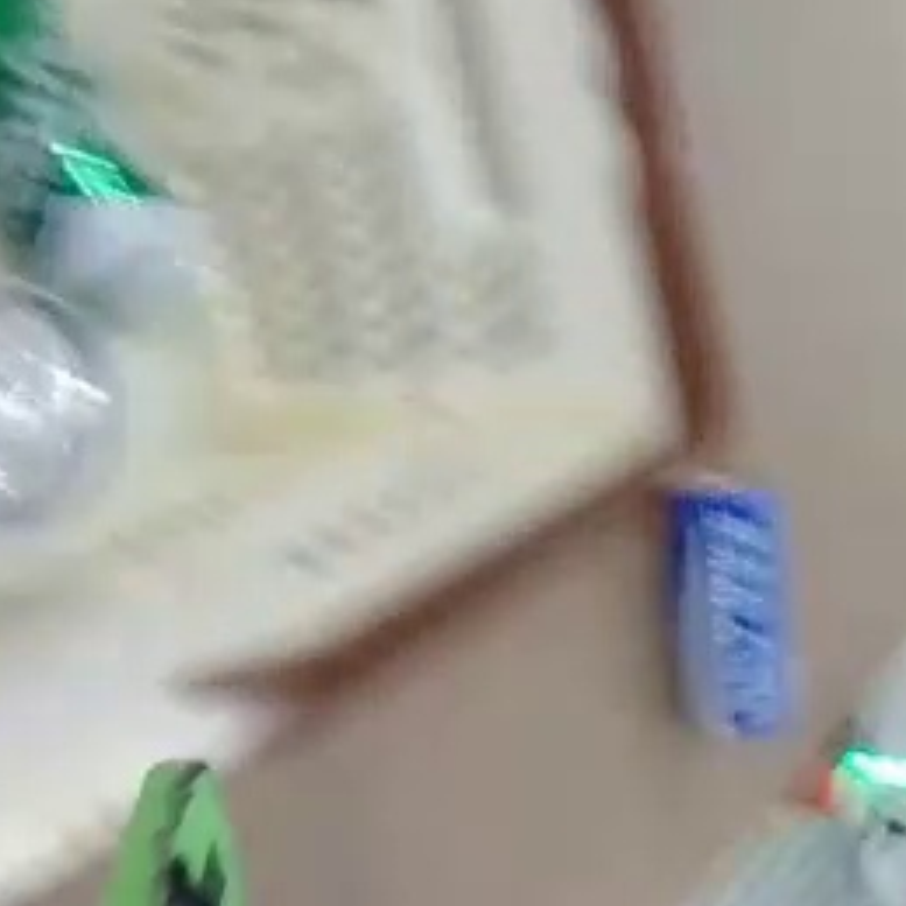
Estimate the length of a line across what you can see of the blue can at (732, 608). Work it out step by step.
Real size ~ 5.8 cm
Edge pixels: (672, 615), (783, 603)
Size in the image = sqrt((783 - 672)**2 + (615 - 603)**2) = 112 px
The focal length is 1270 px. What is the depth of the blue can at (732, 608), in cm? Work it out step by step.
Depth = focal length * real size / size in the image = 1270 * 5.8 / 112 = 65.8 cm
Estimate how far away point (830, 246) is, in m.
0.777
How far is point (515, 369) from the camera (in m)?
0.349
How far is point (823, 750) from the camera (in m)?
0.764
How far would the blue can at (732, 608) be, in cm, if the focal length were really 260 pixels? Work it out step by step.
Depth = focal length * real size / size in the image = 260 * 5.8 / 112 = 13.5 cm
